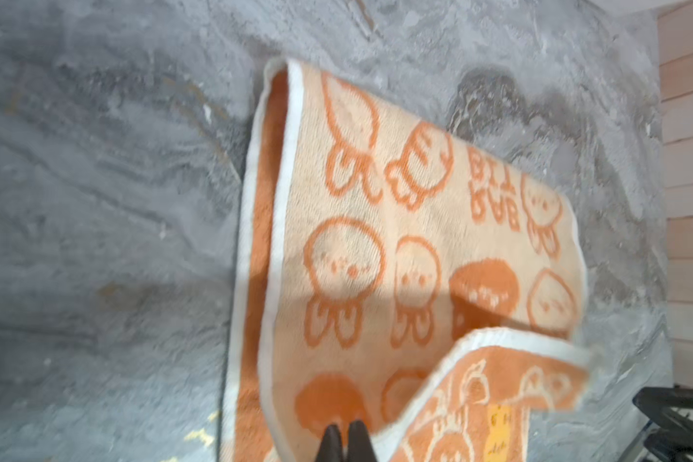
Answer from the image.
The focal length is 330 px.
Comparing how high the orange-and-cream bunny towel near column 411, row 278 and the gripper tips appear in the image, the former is higher.
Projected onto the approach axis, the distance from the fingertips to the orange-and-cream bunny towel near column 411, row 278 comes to 104 mm.
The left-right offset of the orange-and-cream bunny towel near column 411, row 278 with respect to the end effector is 40 mm right.
